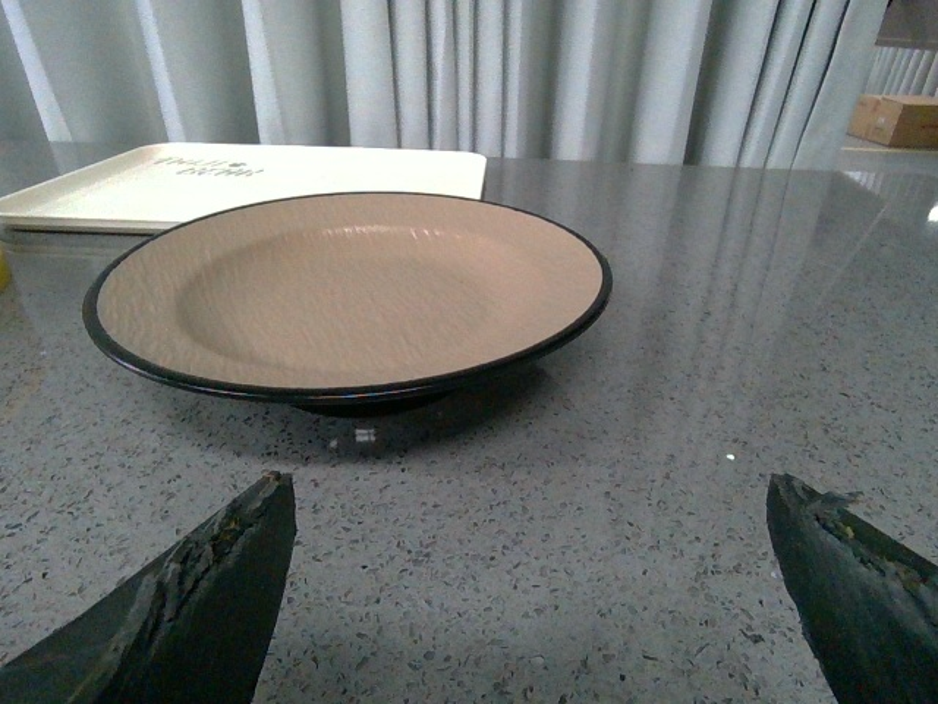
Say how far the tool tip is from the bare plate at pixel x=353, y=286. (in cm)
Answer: Looks like 22.7cm.
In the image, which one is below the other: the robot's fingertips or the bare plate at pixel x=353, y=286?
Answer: The robot's fingertips appear below the bare plate at pixel x=353, y=286 in the image.
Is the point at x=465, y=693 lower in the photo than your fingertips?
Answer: Yes.
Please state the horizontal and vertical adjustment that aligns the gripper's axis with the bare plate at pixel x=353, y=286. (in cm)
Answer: You'd move 7.0cm left and 5.1cm down.
